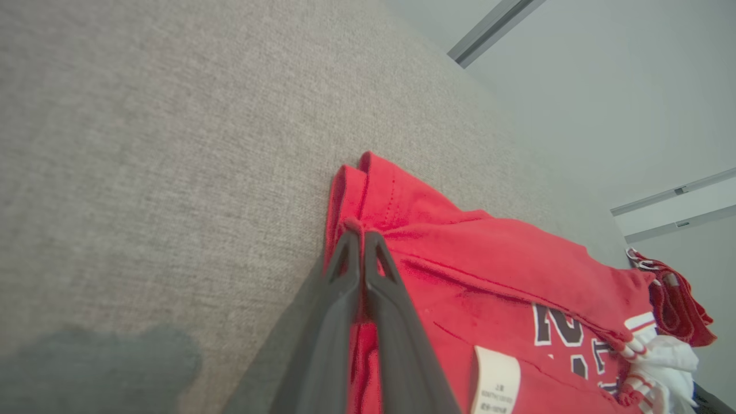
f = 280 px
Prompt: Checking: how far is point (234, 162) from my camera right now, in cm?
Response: Its depth is about 10.0 cm.

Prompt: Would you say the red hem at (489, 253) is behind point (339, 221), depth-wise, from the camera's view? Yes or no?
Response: yes

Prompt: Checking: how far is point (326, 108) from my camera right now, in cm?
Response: That's 13.7 cm.

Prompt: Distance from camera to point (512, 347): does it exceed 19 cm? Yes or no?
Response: no

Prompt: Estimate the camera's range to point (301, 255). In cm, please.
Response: Estimated at 10.3 cm.

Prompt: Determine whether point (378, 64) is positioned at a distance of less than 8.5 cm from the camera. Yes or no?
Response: no

